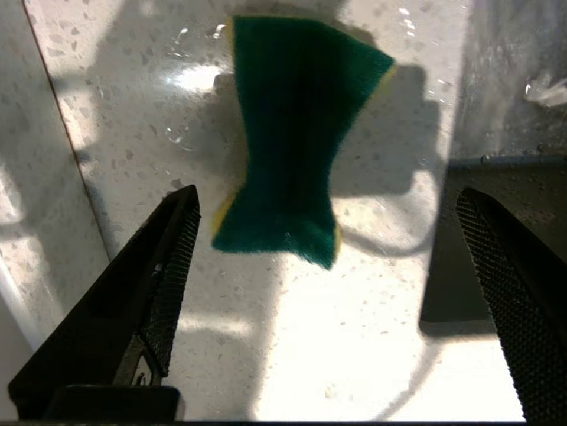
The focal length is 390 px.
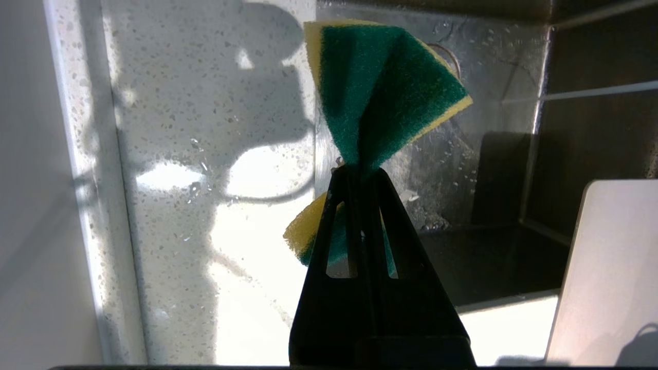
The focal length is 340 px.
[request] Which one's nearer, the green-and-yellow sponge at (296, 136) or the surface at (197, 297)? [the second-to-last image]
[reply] Pretty sure it's the green-and-yellow sponge at (296, 136).
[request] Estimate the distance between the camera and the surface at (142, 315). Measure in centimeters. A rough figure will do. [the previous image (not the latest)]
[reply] Close to 8 cm.
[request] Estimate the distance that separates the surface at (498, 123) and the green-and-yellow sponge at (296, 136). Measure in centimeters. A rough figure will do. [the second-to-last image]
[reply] roughly 29 cm
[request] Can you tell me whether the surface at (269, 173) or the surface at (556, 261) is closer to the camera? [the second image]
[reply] The closer one is the surface at (269, 173).
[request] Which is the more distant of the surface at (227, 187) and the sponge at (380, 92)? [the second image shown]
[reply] That would be the surface at (227, 187).
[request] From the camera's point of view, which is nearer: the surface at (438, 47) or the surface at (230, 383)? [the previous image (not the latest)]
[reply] Going with the surface at (438, 47).
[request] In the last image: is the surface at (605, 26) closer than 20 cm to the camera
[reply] nope
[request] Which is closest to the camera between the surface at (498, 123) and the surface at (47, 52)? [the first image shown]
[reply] Should be the surface at (47, 52).
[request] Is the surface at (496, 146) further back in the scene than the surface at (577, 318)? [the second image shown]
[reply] yep
